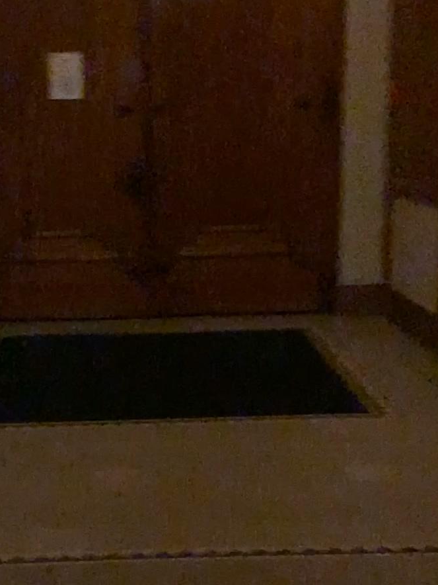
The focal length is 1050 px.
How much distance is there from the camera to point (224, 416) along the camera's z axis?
16.1 ft

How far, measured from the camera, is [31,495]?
3.92 meters

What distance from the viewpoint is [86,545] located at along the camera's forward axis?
347 centimetres

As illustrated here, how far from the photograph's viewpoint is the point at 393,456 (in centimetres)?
436
